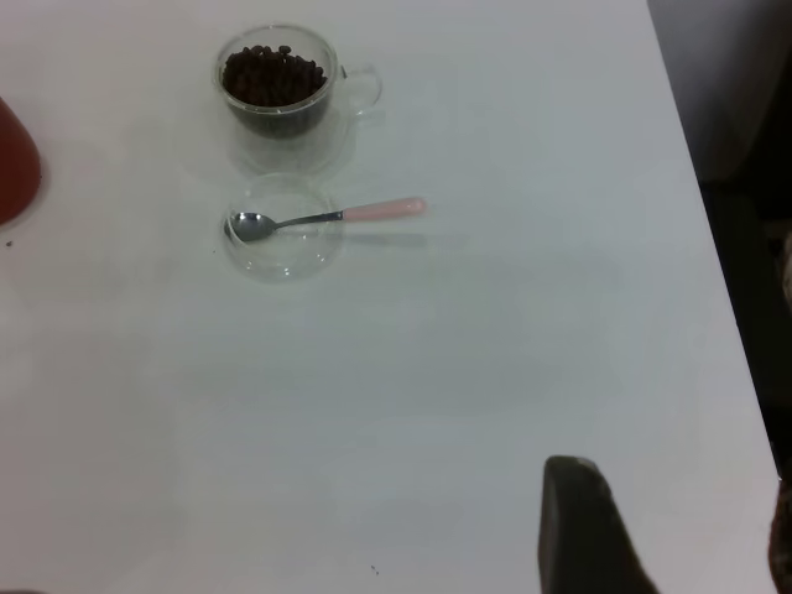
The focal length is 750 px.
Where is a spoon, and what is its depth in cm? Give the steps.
Pixel: (251, 225)
Edge pixels: (232, 228), (422, 212)
Span in the image = sqrt((422 - 232)^2 + (228 - 212)^2) = 191 px
Real span: about 14.0 cm
Distance = focal length * real span / span in the image = 750 * 14.0 / 191 = 55.0 cm
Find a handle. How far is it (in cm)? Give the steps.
Pixel: (405, 207)
Edge pixels: (343, 215), (426, 204)
Span in the image = sqrt((426 - 343)^2 + (215 - 204)^2) = 84 px
Real span: about 6.3 cm
Distance = focal length * real span / span in the image = 750 * 6.3 / 84 = 56.2 cm
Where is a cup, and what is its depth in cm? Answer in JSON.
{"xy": [285, 123], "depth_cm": 53.0}
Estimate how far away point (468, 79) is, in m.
0.624
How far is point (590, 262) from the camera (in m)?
0.546
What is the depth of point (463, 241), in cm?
55.2
